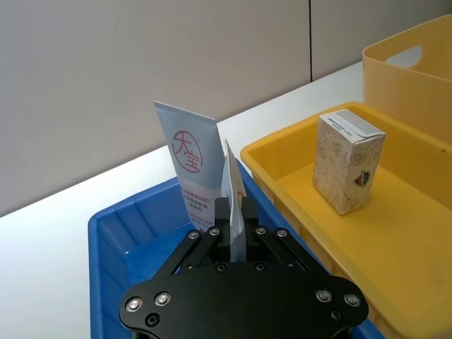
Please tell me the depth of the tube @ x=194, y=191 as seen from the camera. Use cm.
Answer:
Its depth is about 23.7 centimetres.
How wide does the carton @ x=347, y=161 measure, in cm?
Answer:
Close to 6.5 centimetres.
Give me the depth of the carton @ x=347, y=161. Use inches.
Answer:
It's about 10.4 inches away.
